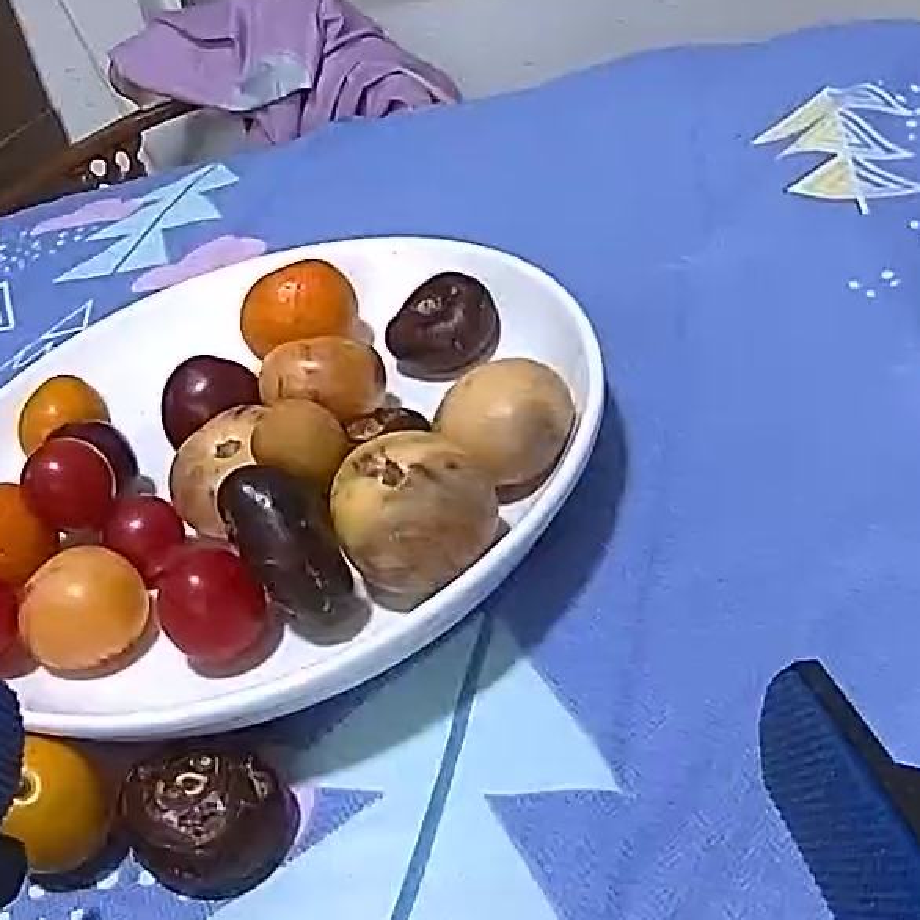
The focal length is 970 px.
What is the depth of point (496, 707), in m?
0.24
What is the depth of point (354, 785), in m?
0.23
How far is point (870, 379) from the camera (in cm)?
30.4
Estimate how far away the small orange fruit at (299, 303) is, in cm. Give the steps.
Actual size ~ 4.5 cm
Edges: (241, 318), (354, 291)
Apparent size = sqrt((354 - 241)**2 + (318 - 291)**2) = 116 px
Distance = focal length * actual size / apparent size = 970 * 4.5 / 116 = 37.6 cm
